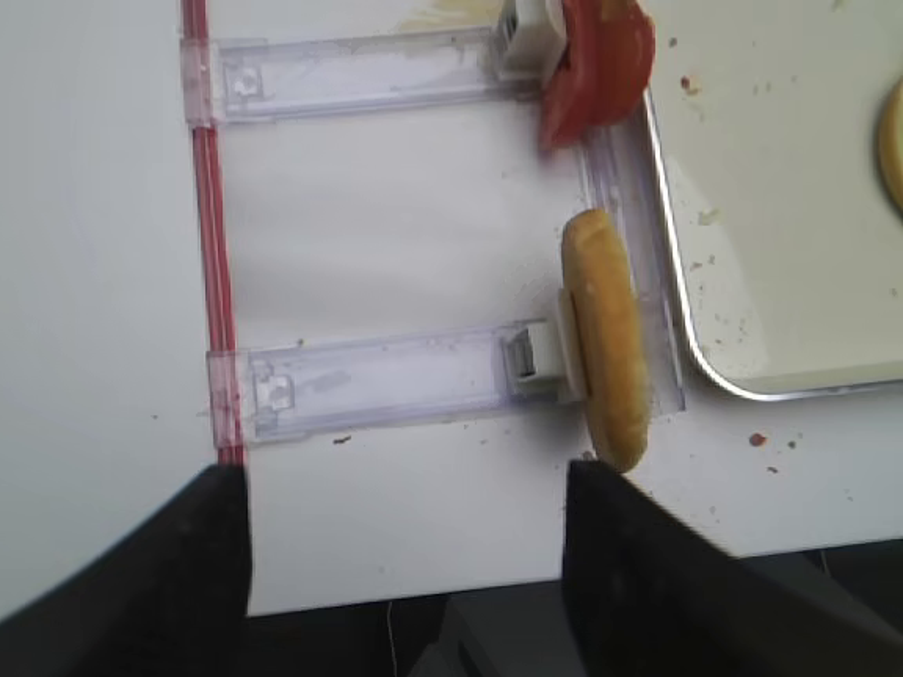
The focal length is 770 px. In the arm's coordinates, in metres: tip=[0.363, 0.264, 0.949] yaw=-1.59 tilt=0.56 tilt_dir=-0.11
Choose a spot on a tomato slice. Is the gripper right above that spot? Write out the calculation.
Tomato slice: pixel (569, 94)
Going straight down, the gripper lands at: (373, 494)
Error right in the image ≈ 0.072 m
Error up in the image ≈ 0.148 m
Image right, in the arm's axes = (cos(yaw), sin(yaw)) = (cos(-1.59), sin(-1.59)) = (-0.019, -1.000)
Image up, in the arm's axes = (-sin(yaw), cos(yaw)) = (1.000, -0.019)
Move = error right × image right + error up × image up = 0.072 × (-0.019, -1.000) + 0.148 × (1.000, -0.019) = (0.147, -0.075) m
Target = tip + move = (0.363, 0.264) + (0.147, -0.075) = (0.510, 0.189) m
Distance to move = √(0.147² + (-0.075)²) = 0.165 m
Lined up (within 0.02 m)? 0.165 ≥ 0.02, so no
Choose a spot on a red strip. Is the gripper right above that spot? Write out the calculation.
Red strip: pixel (204, 137)
Going straight down, the gripper lands at: (373, 494)
Error right in the image ≈ -0.072 m
Error up in the image ≈ 0.150 m
Image right, in the arm's axes = (cos(yaw), sin(yaw)) = (cos(-1.59), sin(-1.59)) = (-0.019, -1.000)
Image up, in the arm's axes = (-sin(yaw), cos(yaw)) = (1.000, -0.019)
Move = error right × image right + error up × image up = -0.072 × (-0.019, -1.000) + 0.150 × (1.000, -0.019) = (0.151, 0.069) m
Target = tip + move = (0.363, 0.264) + (0.151, 0.069) = (0.514, 0.333) m
Distance to move = √(0.151² + 0.069²) = 0.166 m
Lined up (within 0.02 m)? 0.166 ≥ 0.02, so no
